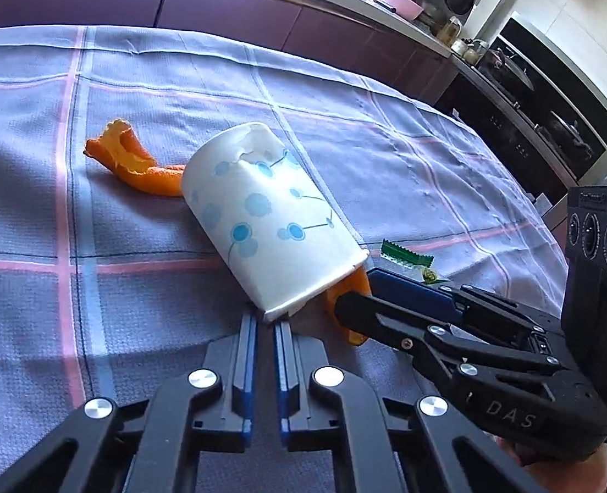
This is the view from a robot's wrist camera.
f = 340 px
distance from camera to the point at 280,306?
116 mm

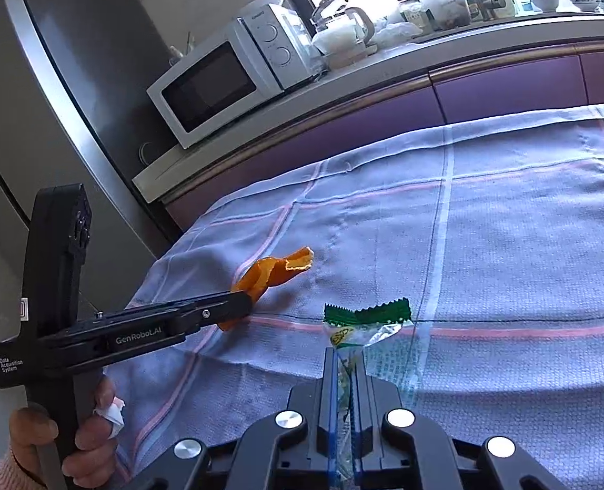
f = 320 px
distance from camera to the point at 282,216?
346 mm

